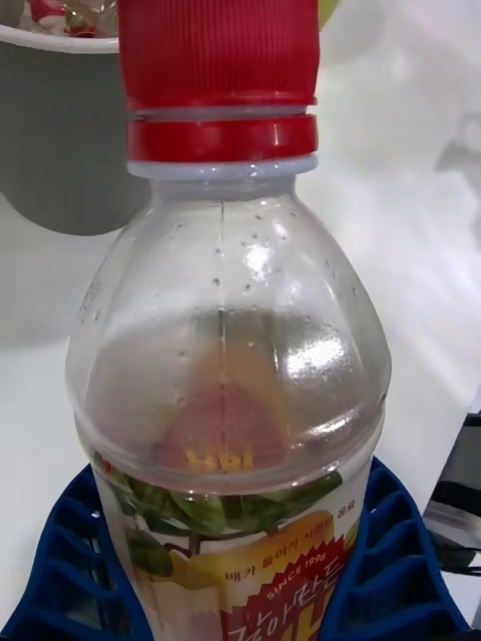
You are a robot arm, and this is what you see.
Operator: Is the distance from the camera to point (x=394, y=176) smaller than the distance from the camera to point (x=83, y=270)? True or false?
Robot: false
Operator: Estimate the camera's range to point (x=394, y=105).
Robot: 571 millimetres
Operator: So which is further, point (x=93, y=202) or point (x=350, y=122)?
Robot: point (x=350, y=122)
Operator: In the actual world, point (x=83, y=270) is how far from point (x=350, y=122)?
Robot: 407 millimetres
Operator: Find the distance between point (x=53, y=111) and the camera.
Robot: 216 millimetres
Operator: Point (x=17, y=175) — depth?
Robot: 284 millimetres
